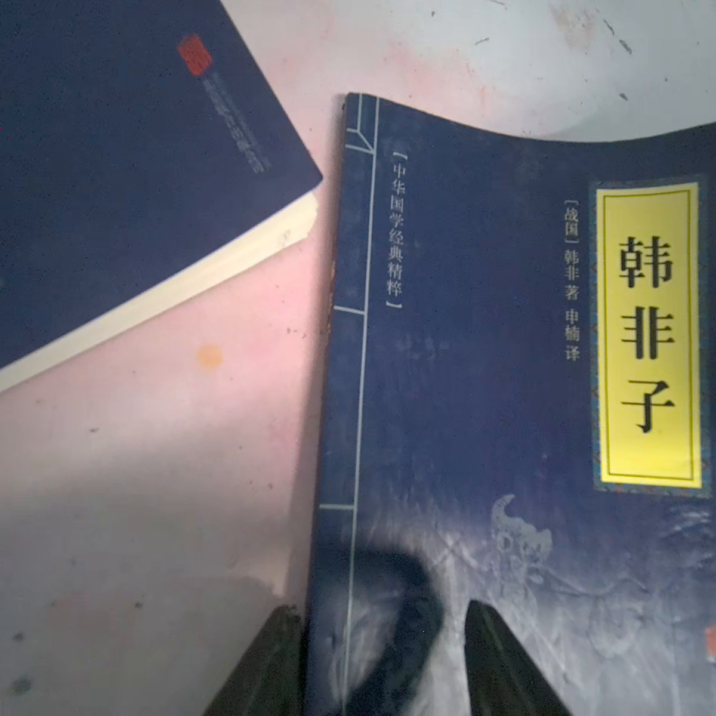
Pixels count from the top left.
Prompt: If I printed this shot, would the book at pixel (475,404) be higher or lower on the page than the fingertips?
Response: In the shot, the book at pixel (475,404) appears higher than the fingertips.

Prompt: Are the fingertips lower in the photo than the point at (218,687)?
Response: No.

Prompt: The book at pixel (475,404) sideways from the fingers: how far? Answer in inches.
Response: From here, 1.0 inches right.

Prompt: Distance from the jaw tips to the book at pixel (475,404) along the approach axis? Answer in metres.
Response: Close to 0.038 metres.

